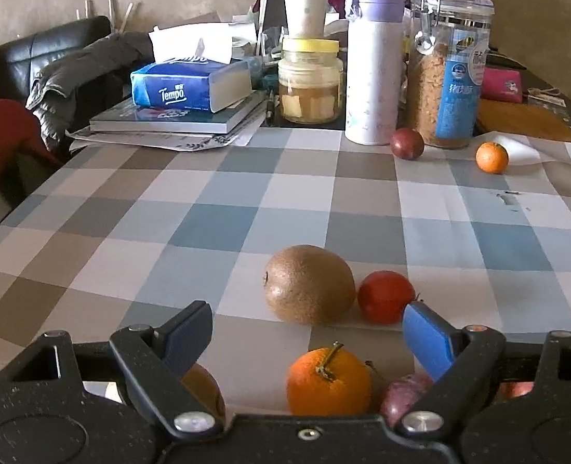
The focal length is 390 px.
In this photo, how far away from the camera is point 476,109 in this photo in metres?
0.41

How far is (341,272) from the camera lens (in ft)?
0.74

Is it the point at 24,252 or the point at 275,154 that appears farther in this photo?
the point at 275,154

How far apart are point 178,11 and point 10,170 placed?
132.3 centimetres

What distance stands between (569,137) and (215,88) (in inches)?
20.11

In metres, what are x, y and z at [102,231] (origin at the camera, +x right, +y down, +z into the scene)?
(-0.169, 0.001, 0.330)

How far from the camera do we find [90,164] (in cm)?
44.8

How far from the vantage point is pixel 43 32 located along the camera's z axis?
1.40 metres

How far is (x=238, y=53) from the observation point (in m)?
0.67

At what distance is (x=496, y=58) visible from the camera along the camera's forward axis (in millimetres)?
940

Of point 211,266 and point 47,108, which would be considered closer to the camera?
point 211,266

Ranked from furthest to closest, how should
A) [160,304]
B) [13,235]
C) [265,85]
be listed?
[265,85] → [13,235] → [160,304]

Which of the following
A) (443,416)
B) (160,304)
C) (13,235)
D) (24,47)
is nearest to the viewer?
(443,416)

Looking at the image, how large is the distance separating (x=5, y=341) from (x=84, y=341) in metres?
0.07

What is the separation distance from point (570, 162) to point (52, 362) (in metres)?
0.54

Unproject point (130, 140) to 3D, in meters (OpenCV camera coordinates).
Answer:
(-0.209, -0.120, 0.483)

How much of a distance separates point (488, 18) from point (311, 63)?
22.8 cm

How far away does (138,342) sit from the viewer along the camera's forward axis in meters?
0.09

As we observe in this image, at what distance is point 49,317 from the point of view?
24.4cm

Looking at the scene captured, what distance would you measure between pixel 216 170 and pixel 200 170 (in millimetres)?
18

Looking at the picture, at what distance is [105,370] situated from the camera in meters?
0.09

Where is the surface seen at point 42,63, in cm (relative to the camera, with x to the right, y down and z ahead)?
(-113.9, -75.6, 141.1)

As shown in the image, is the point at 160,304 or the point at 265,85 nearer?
the point at 160,304
